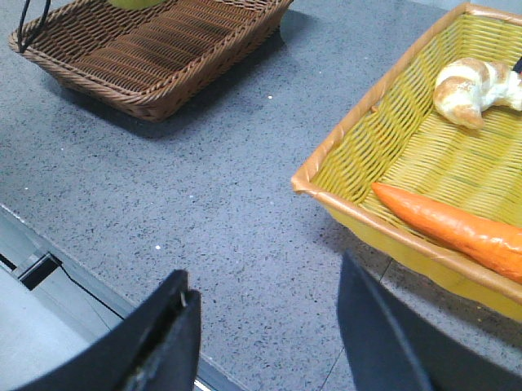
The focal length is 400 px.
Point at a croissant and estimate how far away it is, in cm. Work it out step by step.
Position in the image: (470, 85)
Edges: (477, 59), (477, 128)
Size in pixels = 128 − 59 = 69 px
Real size ≈ 7.6 cm
Depth = focal length × real size / size in pixels = 400 × 7.6 / 69 = 44.1 cm
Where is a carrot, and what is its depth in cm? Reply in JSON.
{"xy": [492, 242], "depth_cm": 29.5}
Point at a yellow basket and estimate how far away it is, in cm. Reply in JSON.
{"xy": [392, 138], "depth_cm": 40.7}
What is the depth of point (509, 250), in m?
0.29
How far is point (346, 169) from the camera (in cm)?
34.7
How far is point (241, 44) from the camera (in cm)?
49.5
